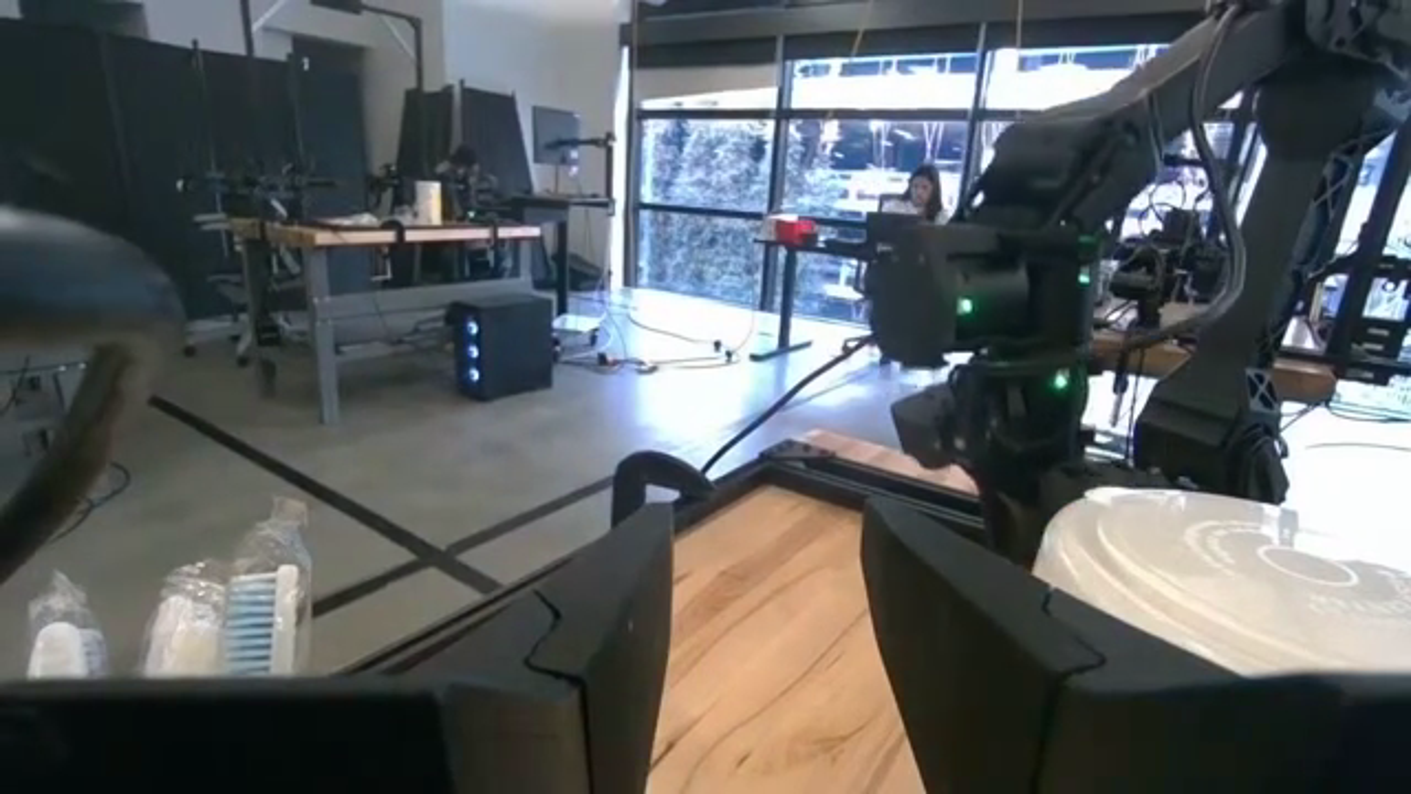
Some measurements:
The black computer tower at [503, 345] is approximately 0.485 meters in width.
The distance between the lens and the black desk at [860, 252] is 3.920 meters.
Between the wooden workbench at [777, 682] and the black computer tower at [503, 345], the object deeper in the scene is the black computer tower.
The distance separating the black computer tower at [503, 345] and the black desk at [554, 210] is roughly 0.955 meters.
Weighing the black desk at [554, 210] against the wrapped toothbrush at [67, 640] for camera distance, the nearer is the wrapped toothbrush.
